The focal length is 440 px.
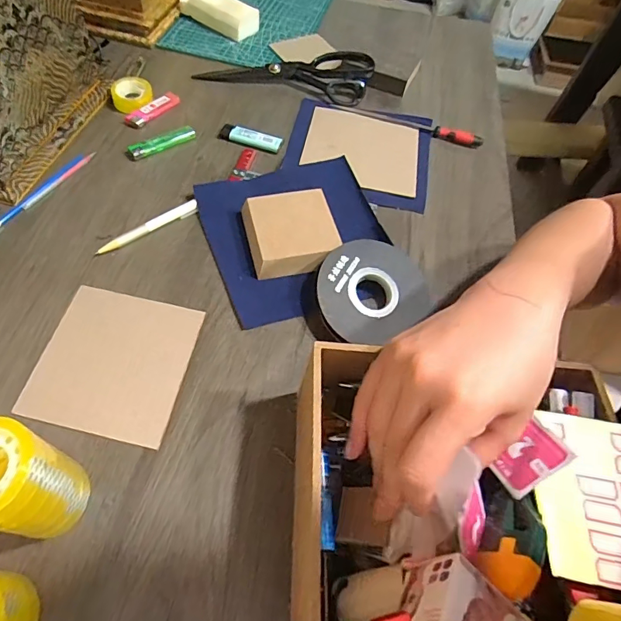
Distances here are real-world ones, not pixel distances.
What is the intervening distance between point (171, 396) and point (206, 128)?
0.341 metres

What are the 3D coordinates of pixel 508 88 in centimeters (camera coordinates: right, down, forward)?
(87.6, -100.5, 200.9)

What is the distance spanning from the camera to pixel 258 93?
0.583 m

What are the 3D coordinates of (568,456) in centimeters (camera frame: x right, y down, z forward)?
(13.6, 7.7, 26.2)

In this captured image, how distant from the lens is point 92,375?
1.184ft

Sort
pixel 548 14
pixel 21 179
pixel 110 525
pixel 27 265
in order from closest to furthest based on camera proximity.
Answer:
pixel 110 525
pixel 27 265
pixel 21 179
pixel 548 14

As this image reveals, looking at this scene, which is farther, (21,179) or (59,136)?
(59,136)

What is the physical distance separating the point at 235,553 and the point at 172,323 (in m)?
0.189

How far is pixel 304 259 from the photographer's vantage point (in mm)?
430

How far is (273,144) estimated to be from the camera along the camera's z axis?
0.526 metres

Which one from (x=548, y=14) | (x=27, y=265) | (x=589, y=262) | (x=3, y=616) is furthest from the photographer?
(x=548, y=14)

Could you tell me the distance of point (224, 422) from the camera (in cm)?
36.2

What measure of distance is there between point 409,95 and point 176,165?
13.57 inches

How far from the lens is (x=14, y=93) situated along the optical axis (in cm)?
40.1

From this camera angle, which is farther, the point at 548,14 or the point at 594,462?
the point at 548,14

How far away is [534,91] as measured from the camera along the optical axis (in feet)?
6.660

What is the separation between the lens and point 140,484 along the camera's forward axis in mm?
331

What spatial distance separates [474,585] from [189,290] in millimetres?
311

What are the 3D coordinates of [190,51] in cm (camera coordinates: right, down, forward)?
(-18.1, -39.2, 62.0)

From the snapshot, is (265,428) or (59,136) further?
(59,136)

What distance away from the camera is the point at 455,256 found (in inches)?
18.97

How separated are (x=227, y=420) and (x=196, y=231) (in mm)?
200

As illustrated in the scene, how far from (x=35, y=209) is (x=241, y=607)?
413 mm
